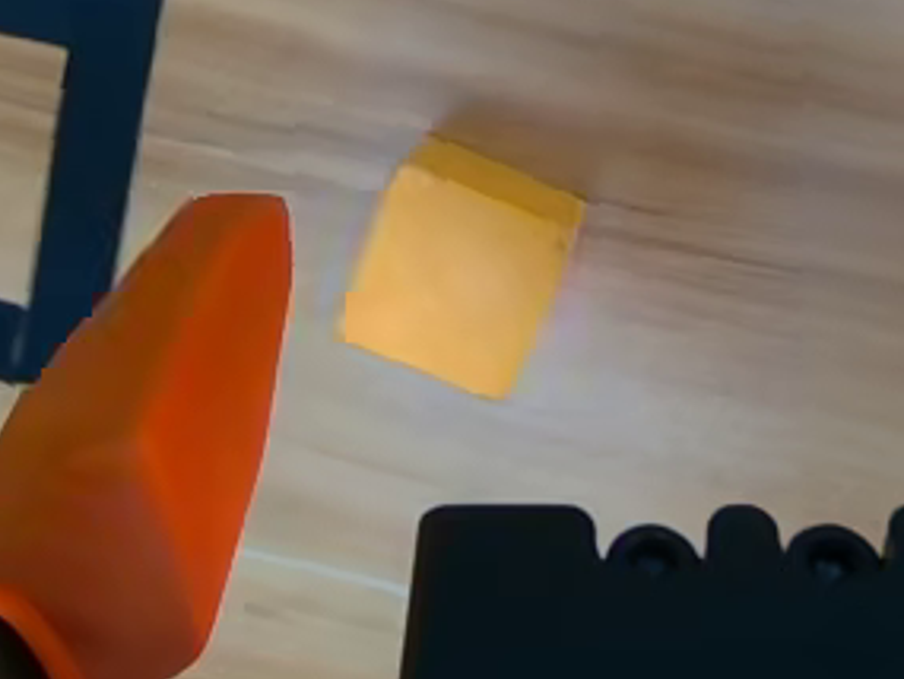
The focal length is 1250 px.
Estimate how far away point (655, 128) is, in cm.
28.3
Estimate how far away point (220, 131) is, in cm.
28.5
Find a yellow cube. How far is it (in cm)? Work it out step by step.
Position in the image: (461, 264)
Edge pixels: (372, 231), (548, 303)
Span in pixels = √((548 - 372)² + (303 - 231)²) = 190 px
Actual span ≈ 3.8 cm
Distance from the camera = focal length × actual span / span in pixels = 1250 × 3.8 / 190 = 25.0 cm
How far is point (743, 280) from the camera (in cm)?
28.9
